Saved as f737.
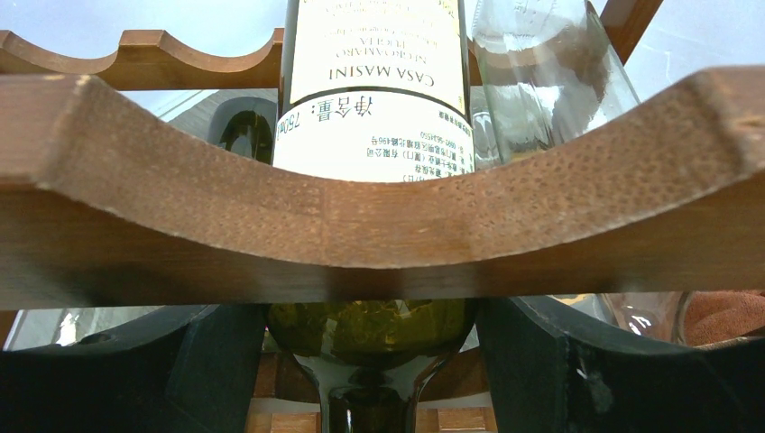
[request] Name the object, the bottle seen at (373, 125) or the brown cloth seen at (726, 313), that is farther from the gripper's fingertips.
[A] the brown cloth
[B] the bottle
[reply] A
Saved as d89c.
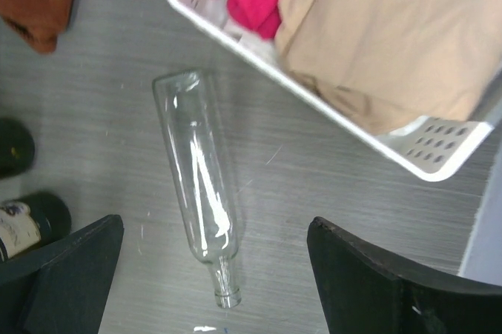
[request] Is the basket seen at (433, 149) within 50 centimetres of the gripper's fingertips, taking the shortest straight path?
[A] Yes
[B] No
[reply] A
